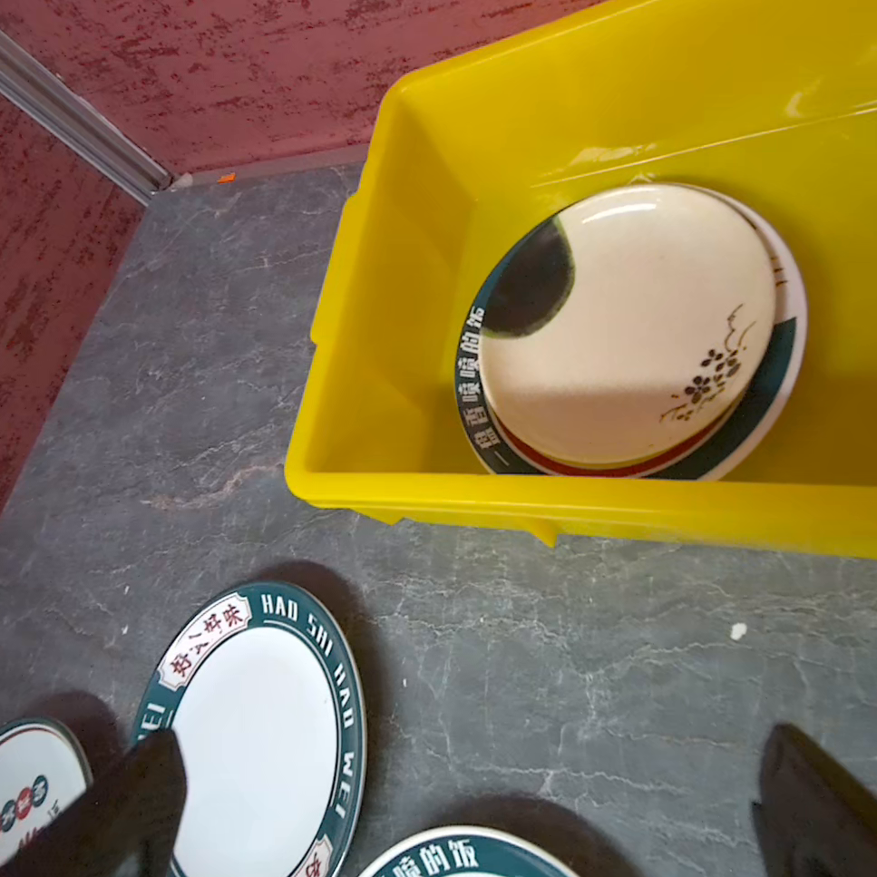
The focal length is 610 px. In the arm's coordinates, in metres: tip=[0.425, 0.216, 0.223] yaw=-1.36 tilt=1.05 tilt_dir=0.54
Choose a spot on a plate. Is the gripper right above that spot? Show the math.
Plate: at (257, 690)
Going straight down, the gripper lands at: (700, 779)
Offset right in the picture: about -0.250 m
Offset up in the picture: about 0.042 m
Picture right, in the arm's axes = (cos(yaw), sin(yaw)) = (cos(-1.36), sin(-1.36)) = (0.209, -0.978)
Picture up, in the arm's axes = (-sin(yaw), cos(yaw)) = (0.978, 0.209)
Move = offset right * picture right + offset up * picture up = -0.250 * (0.209, -0.978) + 0.042 * (0.978, 0.209) = (-0.011, 0.253) m
Goal = tip + move = (0.425, 0.216) + (-0.011, 0.253) = (0.414, 0.469) m
Distance to move = sqrt((-0.011)^2 + 0.253^2) = 0.253 m
Lined up (within 0.02 m)? 0.253 >= 0.02, so no
